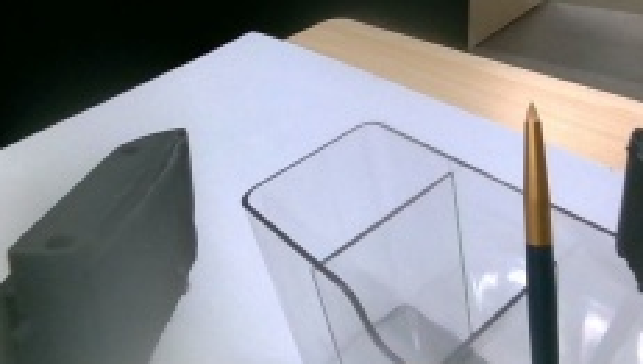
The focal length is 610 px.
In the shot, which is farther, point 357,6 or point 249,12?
point 357,6

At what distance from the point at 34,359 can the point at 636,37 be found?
1.937m

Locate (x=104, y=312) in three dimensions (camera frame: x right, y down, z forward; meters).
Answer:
(-0.024, 0.014, 0.070)

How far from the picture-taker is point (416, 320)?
22.6 cm

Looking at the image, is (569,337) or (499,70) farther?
(499,70)

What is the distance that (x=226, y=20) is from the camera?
0.954 metres

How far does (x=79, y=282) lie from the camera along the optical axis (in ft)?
0.217

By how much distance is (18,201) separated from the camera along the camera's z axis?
43.5 cm

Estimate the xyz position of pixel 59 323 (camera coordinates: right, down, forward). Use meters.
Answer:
(-0.028, 0.015, 0.068)

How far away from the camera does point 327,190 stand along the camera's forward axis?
0.735 ft

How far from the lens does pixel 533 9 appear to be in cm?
201.7

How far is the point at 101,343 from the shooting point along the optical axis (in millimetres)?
70

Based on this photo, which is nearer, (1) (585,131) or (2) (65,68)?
(1) (585,131)

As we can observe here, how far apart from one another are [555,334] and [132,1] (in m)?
0.818

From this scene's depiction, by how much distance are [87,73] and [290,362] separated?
0.691 metres

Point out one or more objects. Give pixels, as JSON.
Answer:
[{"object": "organizer", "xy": [366, 282]}]

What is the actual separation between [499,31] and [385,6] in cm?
92.2

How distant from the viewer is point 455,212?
20.8 cm
